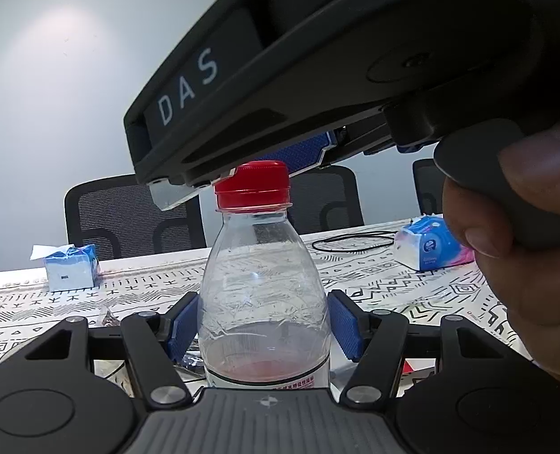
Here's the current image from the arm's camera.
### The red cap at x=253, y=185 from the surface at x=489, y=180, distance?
87 mm

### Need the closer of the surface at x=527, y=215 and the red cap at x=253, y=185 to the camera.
The surface at x=527, y=215

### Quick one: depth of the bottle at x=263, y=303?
128 mm

